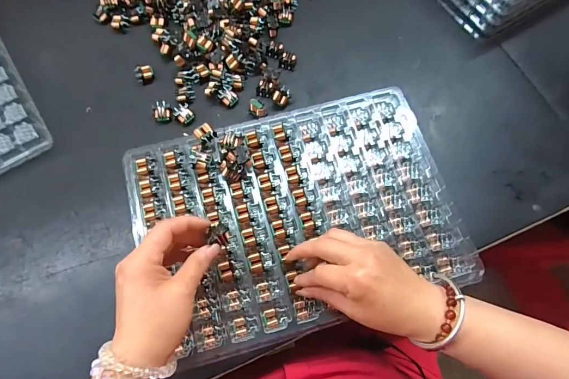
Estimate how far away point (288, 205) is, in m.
0.34
